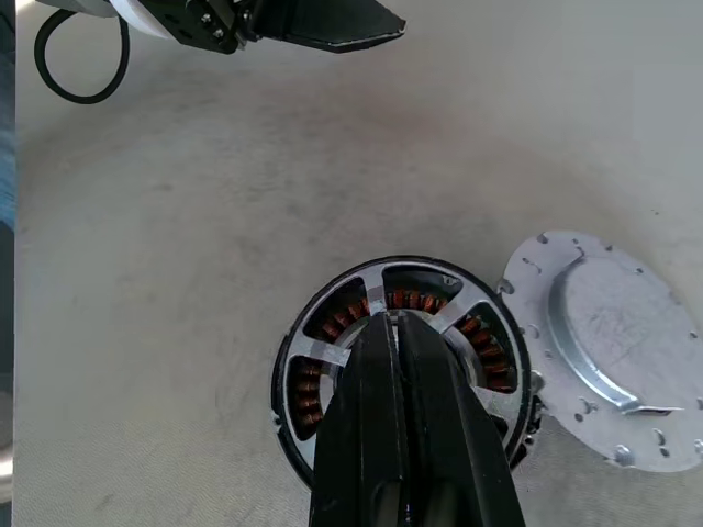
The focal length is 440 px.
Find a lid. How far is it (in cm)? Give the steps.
Position in the image: (613, 343)
Opposite edges: (569, 231), (659, 471)
Apparent size = sqrt((659 - 569)^2 + (471 - 231)^2) = 256 px
Physical size ≈ 8.5 cm
Distance = focal length * physical size / apparent size = 440 * 8.5 / 256 = 14.6 cm
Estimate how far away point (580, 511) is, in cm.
14.4
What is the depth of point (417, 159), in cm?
23.8
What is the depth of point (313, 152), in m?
0.249
